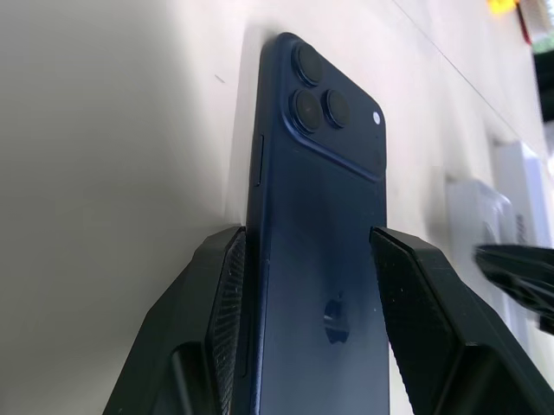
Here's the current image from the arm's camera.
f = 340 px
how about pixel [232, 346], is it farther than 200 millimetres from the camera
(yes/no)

no

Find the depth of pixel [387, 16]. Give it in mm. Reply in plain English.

Close to 208 millimetres.

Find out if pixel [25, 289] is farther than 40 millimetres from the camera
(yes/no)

yes

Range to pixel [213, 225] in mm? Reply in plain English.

I'd estimate 102 millimetres.

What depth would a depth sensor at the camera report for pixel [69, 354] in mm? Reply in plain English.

The camera is 73 millimetres from pixel [69, 354].

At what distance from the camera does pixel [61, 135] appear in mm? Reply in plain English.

About 77 millimetres from the camera.

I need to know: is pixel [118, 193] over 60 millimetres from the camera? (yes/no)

yes

